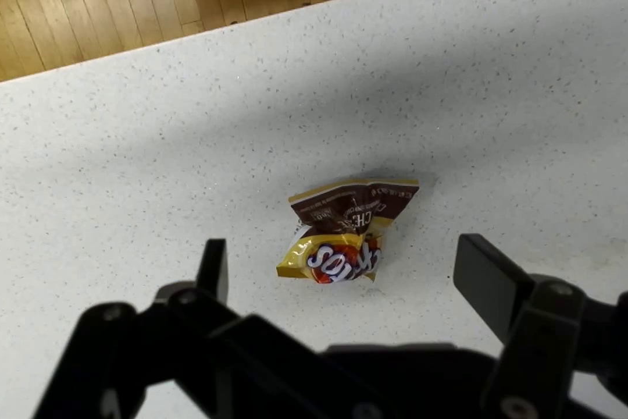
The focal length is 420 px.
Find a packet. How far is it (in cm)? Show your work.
Position in the image: (346, 211)
Opposite edges: (348, 180), (348, 279)
Apparent span = 279 - 180 = 99 px
Physical span ≈ 9.0 cm
Distance = focal length × physical span / apparent span = 420 × 9.0 / 99 = 38.2 cm
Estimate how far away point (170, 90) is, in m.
0.372
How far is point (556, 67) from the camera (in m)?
0.364
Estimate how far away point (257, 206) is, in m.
0.419
